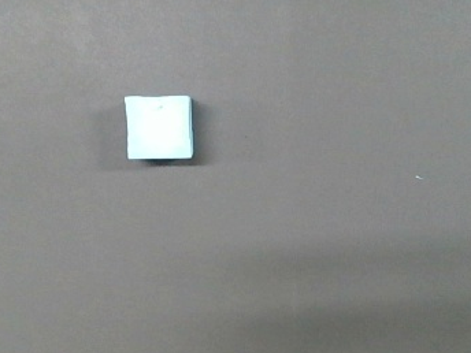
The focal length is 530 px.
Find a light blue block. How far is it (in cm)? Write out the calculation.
Position in the image: (159, 121)
Opposite edges: (128, 127), (191, 127)
Size in the image = 191 - 128 = 63 px
Actual size ≈ 6.2 cm
Depth = focal length × actual size / size in the image = 530 × 6.2 / 63 = 52.2 cm
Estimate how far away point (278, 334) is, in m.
0.61
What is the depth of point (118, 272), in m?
0.60
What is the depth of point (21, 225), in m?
0.58
